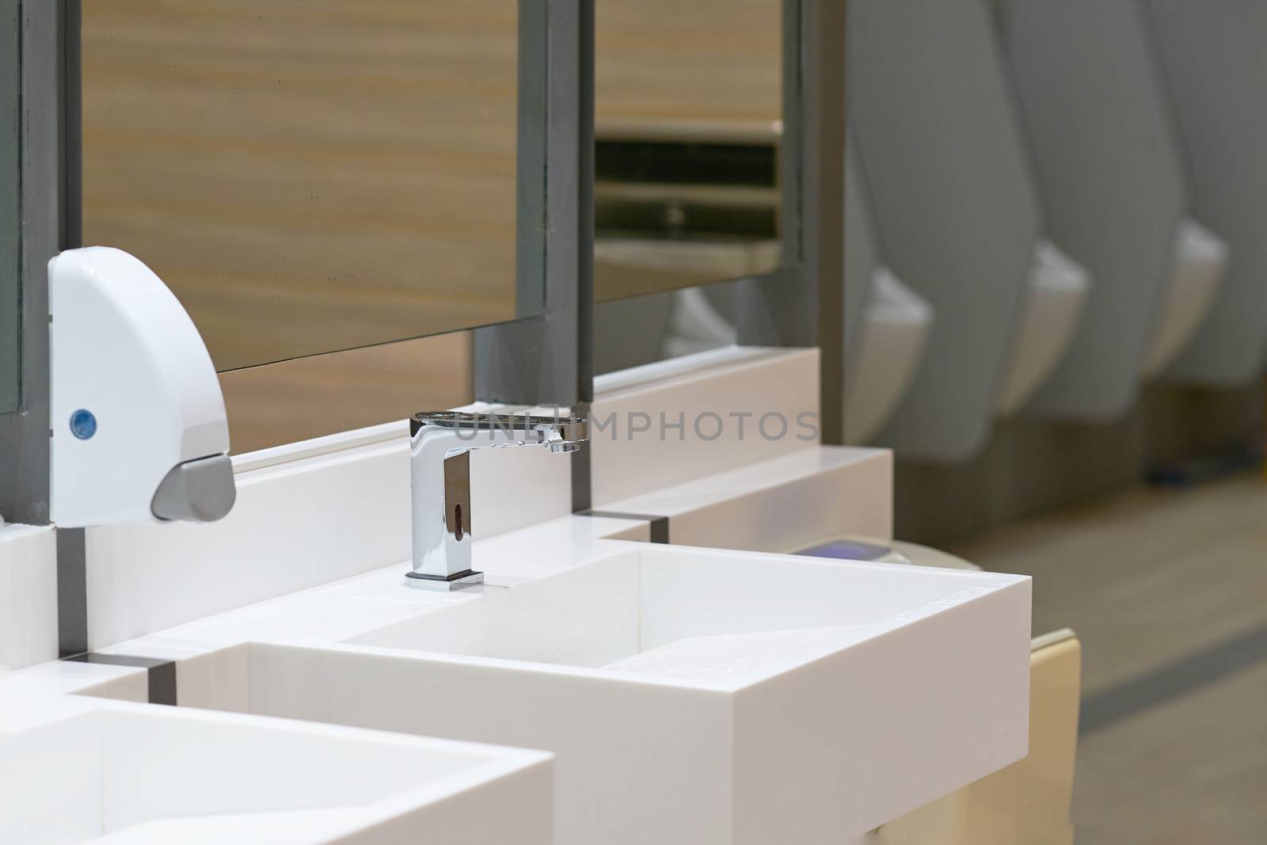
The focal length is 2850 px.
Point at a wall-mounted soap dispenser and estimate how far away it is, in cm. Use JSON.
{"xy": [130, 399], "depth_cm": 204.1}
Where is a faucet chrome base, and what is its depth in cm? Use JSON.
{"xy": [443, 580], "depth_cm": 241.5}
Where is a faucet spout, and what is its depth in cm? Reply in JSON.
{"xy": [454, 483], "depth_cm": 242.3}
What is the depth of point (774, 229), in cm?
319.1
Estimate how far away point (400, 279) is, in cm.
255.6
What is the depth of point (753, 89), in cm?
311.3
